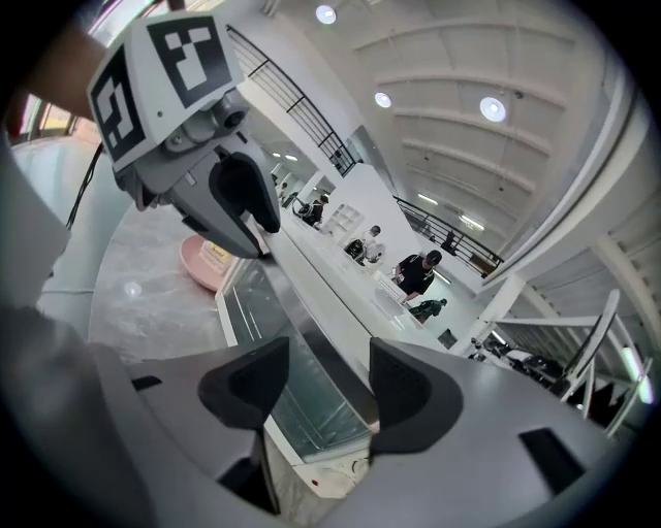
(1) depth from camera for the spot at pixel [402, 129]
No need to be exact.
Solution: 4.19 m.
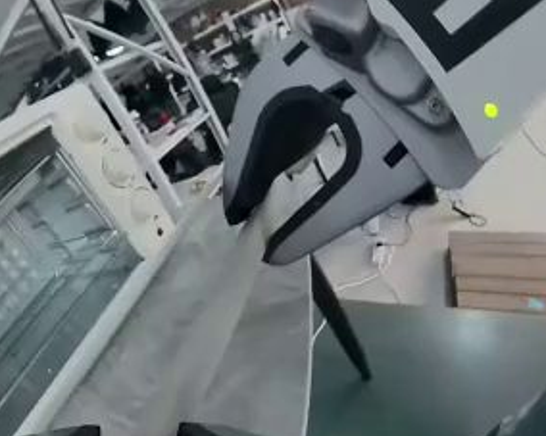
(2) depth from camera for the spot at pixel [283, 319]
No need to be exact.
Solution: 0.26 m.
